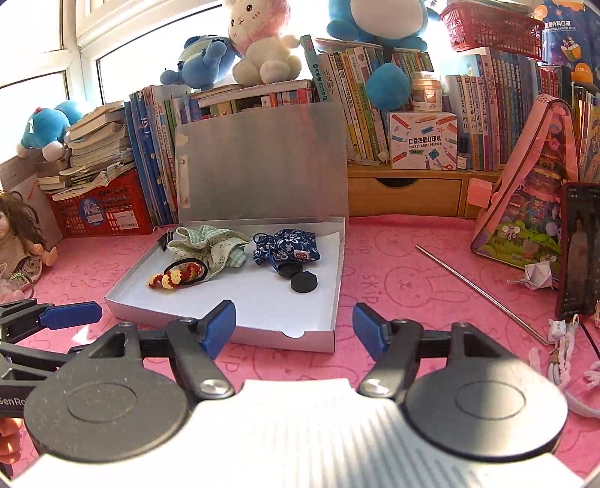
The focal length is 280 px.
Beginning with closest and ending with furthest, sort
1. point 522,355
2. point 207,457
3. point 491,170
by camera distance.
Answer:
point 207,457
point 522,355
point 491,170

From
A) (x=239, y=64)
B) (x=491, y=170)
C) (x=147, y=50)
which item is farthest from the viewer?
(x=147, y=50)

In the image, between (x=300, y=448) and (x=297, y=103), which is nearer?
(x=300, y=448)

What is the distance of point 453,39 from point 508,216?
0.38m

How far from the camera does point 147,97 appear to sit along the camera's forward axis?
419 millimetres

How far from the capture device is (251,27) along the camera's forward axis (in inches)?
16.53

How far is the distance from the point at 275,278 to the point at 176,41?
0.67 meters

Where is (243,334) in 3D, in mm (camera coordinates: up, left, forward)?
(-93, 52, 258)

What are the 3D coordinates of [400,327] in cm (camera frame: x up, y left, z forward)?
(-3.1, -3.6, 9.0)

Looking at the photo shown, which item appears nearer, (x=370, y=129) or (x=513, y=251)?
(x=513, y=251)

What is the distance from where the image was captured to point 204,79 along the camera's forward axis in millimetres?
456

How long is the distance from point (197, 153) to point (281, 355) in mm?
378

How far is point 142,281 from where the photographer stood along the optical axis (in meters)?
0.37

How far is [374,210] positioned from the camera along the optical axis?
46.2 cm

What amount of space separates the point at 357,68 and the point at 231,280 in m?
0.40

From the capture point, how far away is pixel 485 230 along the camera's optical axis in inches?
12.84

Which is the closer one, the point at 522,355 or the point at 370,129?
the point at 522,355

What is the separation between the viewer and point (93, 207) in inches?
21.24

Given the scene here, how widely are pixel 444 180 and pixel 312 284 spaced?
0.940 ft

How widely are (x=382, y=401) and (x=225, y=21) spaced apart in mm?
749

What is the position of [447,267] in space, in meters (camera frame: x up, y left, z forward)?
(-0.039, -0.202, 0.335)

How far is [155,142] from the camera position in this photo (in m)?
0.46

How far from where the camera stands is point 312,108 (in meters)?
0.41
